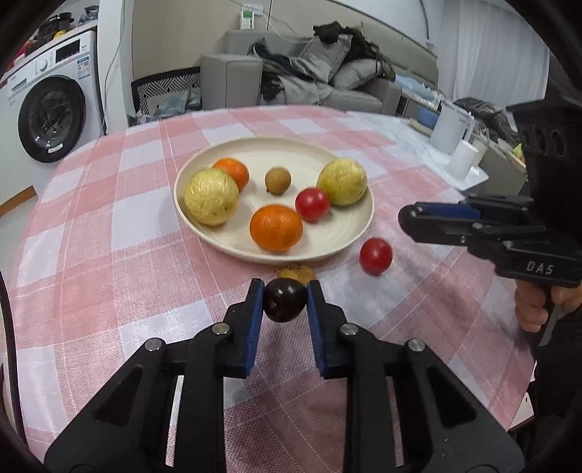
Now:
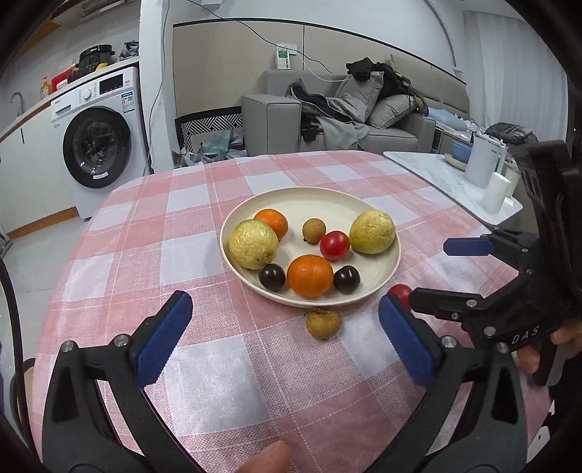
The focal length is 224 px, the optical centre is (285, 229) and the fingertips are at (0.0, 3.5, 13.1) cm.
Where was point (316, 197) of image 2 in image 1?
[279, 147]
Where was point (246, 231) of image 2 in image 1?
[202, 180]
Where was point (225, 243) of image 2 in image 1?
[180, 197]
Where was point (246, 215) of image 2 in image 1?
[203, 166]
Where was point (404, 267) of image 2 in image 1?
[377, 221]
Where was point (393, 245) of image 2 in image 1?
[364, 197]
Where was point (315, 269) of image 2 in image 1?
[282, 219]
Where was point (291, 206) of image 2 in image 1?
[252, 156]
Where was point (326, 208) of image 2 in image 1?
[289, 159]
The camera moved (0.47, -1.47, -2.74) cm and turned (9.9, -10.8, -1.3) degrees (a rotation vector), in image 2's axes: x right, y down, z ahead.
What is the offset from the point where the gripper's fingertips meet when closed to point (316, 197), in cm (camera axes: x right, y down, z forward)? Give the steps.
Match in image 1: (279, 147)
Lens distortion: small
Without the rotation = (279, 147) rotated by (-9.9, 10.8, 1.3) degrees = (322, 188)
Parallax in y = 188 − 197 = -9 px, too small to triangulate
Depth ≈ 37.6 cm
Right of the camera = (x − centre x) × depth ÷ focal length = (316 − 285) × 37.6 ÷ 224 = 5.2 cm
Down from the camera = (y − centre y) × depth ÷ focal length = (197 − 229) × 37.6 ÷ 224 = -5.4 cm
Offset = (right, down, depth) − fingertips = (5.2, -5.4, 37.6) − (0.0, 3.5, 13.1) = (5.2, -8.9, 24.5) cm
Between the fingers? no
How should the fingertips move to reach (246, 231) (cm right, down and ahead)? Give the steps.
Match in image 1: (202, 180)
Lens distortion: too large to triangulate
Depth ≈ 24.0 cm
Right of the camera = (x − centre x) × depth ÷ focal length = (246 − 285) × 24.0 ÷ 224 = -4.2 cm
Down from the camera = (y − centre y) × depth ÷ focal length = (231 − 229) × 24.0 ÷ 224 = 0.2 cm
Offset = (right, down, depth) − fingertips = (-4.2, 0.2, 24.0) − (0.0, 3.5, 13.1) = (-4.2, -3.3, 10.9) cm
Between the fingers? no
